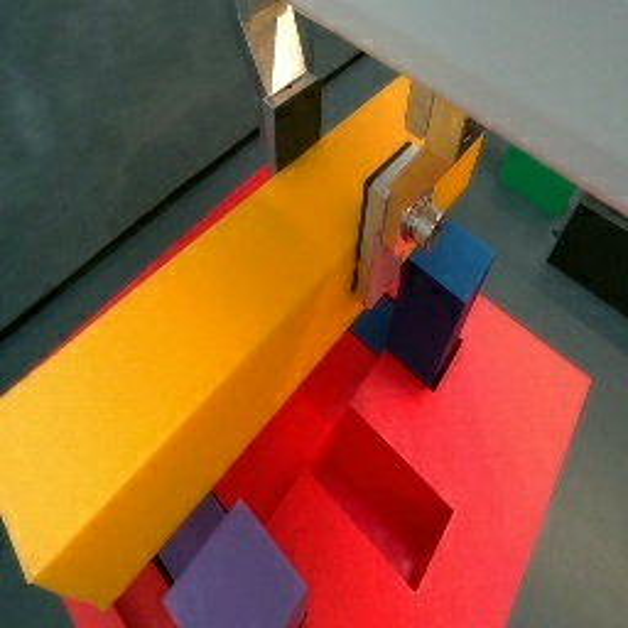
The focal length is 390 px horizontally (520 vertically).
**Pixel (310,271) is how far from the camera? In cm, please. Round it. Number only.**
12

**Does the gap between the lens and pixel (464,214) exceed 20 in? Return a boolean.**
False

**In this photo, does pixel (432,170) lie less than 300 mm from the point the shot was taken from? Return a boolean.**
True

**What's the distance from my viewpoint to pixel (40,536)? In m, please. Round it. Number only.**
0.08

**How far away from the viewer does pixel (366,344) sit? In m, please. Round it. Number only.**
0.23

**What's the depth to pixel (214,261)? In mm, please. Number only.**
116

